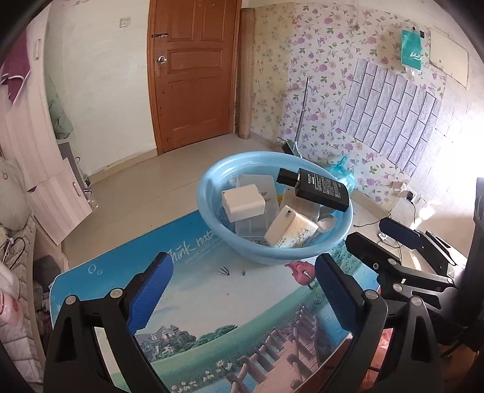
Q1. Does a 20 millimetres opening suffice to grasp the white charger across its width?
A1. No.

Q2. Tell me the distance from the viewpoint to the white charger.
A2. 219 millimetres.

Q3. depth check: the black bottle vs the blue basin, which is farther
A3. The black bottle.

